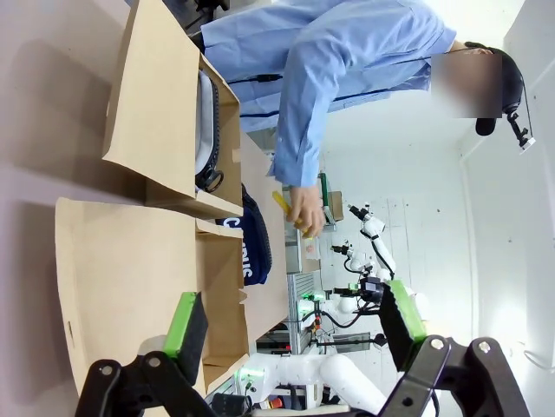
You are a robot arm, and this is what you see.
From where this photo was taken, how far away is the spot at (379, 157) in mm? Roughly is fine. That's 3596 mm.
How far are the spot at (536, 104) and the spot at (469, 133) from each other in mm? Roughly is fine. Straight line: 1221 mm.
Is the camera more than 400 mm away from the spot at (10, 261)? Write 1 for yes and 0 for no. 0
distance the spot at (393, 293) and the spot at (138, 40)
I need it in mm. Roughly is fine. Straight line: 302 mm.
Camera distance of the spot at (469, 133) in mm? Roughly is fine. I'd estimate 3089 mm.
Tell me how far into the scene the spot at (393, 293) sits, measured from the camera. I need it in mm. Roughly is fine. 122 mm from the camera.
How far away does the spot at (536, 104) sit from the point where this was shot in mm? Roughly is fine. Roughly 1869 mm from the viewpoint.
